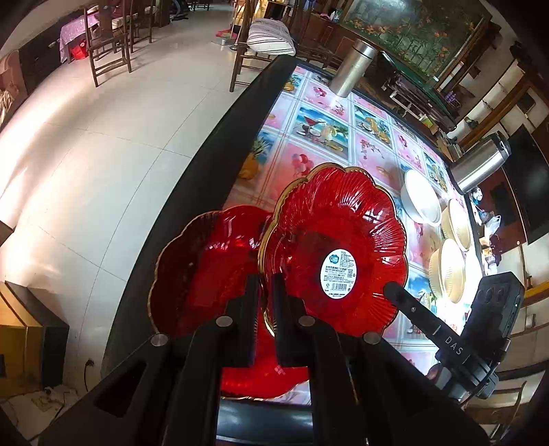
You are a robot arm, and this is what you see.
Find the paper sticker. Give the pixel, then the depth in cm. [338, 273], 18.0 centimetres
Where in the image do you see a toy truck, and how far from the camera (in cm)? This image doesn't seem to have a toy truck in it.
